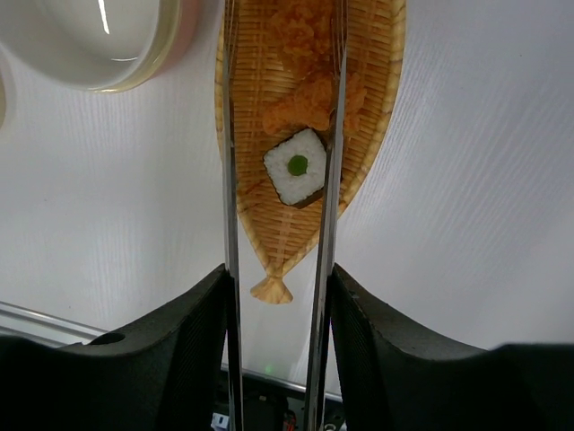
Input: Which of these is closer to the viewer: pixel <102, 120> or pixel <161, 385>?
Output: Pixel <161, 385> sits closer.
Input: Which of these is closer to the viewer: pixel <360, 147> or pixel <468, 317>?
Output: Pixel <360, 147> sits closer.
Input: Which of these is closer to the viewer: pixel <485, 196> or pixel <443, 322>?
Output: Pixel <485, 196> sits closer.
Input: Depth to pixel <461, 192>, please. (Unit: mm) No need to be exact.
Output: It's about 258mm away.
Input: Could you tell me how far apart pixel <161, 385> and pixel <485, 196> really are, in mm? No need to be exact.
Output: It comes to 263mm.
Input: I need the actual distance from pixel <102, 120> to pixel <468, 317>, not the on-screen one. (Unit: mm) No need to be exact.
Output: Approximately 351mm.
